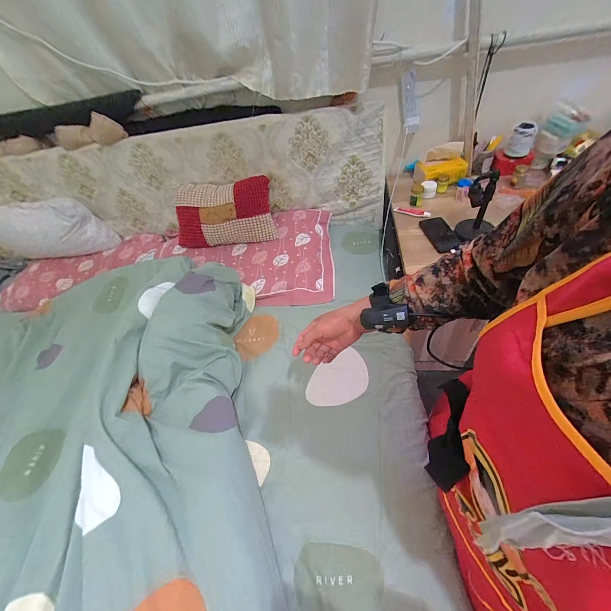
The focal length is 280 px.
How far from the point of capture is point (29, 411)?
2.782ft

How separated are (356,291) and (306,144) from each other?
1.875 feet

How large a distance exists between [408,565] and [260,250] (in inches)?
39.78

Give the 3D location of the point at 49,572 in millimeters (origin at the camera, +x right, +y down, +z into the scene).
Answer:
(-510, 531, 564)

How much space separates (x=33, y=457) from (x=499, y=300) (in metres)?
1.072

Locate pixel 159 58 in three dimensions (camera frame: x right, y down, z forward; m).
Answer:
(-0.490, -0.828, 0.950)

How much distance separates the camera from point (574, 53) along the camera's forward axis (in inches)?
39.66

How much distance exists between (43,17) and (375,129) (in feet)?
3.744

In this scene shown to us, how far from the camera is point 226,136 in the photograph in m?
1.032

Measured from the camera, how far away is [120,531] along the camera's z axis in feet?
1.793

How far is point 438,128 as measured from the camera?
109.4cm

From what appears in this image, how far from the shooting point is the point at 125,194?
3.970 ft

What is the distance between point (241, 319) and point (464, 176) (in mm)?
985

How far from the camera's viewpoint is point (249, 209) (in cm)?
111.8

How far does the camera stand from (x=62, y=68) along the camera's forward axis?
40.48 inches

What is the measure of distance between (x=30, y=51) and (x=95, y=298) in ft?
2.917

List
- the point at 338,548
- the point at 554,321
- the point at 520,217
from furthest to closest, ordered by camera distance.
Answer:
1. the point at 338,548
2. the point at 520,217
3. the point at 554,321

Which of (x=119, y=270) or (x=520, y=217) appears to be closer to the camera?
(x=520, y=217)

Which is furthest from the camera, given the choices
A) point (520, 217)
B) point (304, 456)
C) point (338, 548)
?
point (304, 456)

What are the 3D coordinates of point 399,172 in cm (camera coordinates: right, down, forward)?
(38.8, -55.1, 117.5)

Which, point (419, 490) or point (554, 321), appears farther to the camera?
point (419, 490)

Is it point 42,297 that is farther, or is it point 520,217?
point 42,297

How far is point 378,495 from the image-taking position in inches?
23.95
